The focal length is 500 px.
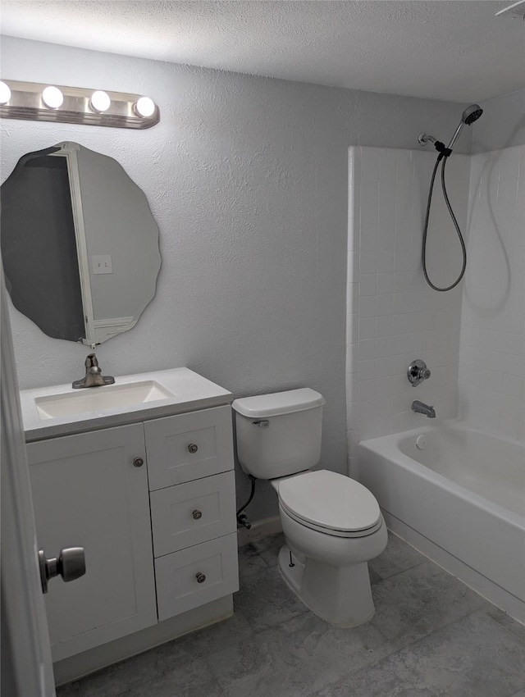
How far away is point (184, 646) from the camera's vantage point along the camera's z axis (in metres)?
1.86

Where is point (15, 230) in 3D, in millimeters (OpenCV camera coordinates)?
(-891, -426, 1808)

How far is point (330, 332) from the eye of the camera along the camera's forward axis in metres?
2.54

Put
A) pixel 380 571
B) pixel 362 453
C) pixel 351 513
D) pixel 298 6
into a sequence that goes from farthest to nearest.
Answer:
pixel 362 453
pixel 380 571
pixel 351 513
pixel 298 6

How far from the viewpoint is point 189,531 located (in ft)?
5.92

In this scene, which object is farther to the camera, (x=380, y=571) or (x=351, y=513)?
(x=380, y=571)

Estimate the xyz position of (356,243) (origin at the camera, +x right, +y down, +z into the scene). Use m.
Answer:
(0.47, -0.53, 2.49)

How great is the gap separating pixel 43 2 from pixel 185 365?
4.43 ft

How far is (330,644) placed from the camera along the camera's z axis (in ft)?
6.07

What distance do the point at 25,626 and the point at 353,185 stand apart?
2.29 m

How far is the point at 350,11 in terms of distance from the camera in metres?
1.58

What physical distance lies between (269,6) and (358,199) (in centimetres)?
108

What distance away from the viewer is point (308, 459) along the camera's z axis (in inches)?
91.2

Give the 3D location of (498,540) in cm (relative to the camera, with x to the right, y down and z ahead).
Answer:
(93, 76, 198)

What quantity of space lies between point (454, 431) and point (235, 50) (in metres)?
2.21

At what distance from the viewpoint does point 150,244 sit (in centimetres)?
204

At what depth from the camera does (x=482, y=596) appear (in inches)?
81.7

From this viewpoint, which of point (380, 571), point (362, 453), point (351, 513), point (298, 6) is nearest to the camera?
point (298, 6)

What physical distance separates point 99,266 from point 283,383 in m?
1.02

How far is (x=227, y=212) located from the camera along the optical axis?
7.14 ft

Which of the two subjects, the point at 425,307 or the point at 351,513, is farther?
the point at 425,307

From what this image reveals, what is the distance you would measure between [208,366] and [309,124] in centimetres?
120

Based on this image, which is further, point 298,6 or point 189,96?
point 189,96
